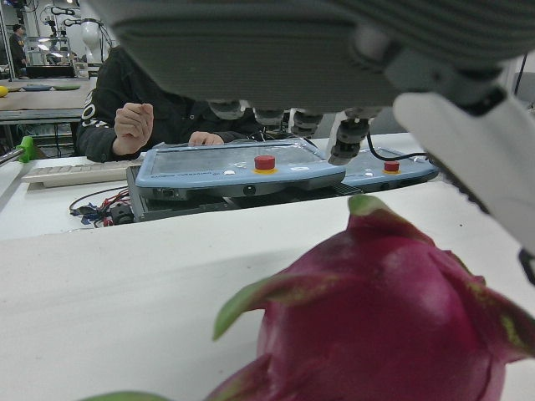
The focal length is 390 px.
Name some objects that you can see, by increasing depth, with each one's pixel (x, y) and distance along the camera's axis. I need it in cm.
pink dragon fruit: [375, 311]; 12.4 cm
white keyboard: [54, 176]; 77.0 cm

